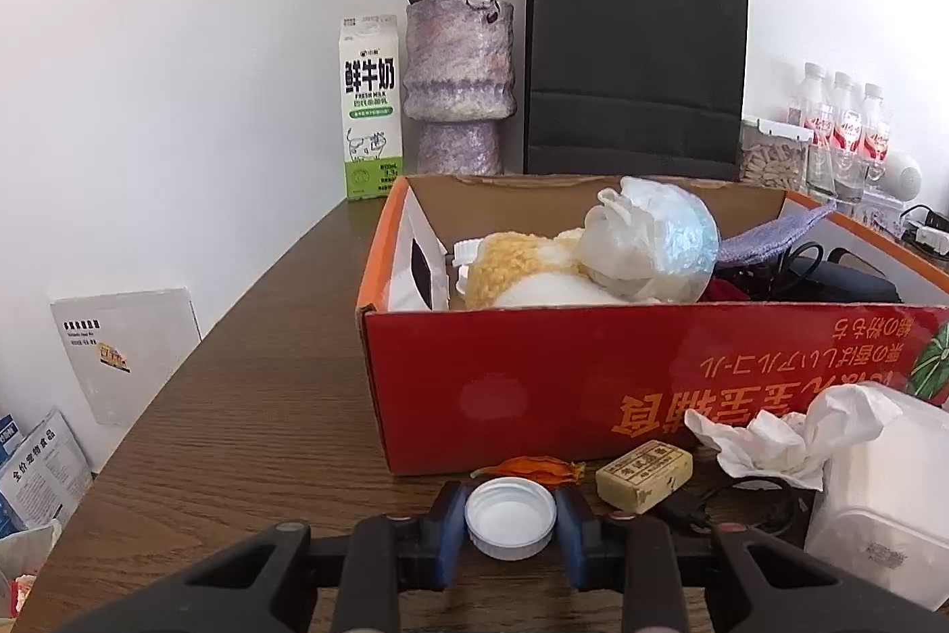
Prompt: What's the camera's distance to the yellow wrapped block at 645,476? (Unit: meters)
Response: The yellow wrapped block at 645,476 lies at roughly 0.169 meters from the camera.

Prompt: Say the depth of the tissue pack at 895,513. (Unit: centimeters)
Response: Relative to the camera, the tissue pack at 895,513 sits at a depth of 11.6 centimeters.

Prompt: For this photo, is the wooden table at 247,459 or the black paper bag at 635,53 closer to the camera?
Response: Measured from the camera, the closer of the wooden table at 247,459 and the black paper bag at 635,53 is the wooden table.

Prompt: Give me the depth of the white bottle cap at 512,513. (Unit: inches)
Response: The white bottle cap at 512,513 lies at roughly 5.3 inches from the camera.

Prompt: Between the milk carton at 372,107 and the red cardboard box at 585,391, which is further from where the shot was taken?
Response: Of the red cardboard box at 585,391 and the milk carton at 372,107, the one farther from the camera is the milk carton.

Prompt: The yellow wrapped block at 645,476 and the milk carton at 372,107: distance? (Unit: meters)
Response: The straight-line distance between the yellow wrapped block at 645,476 and the milk carton at 372,107 is 0.535 meters.

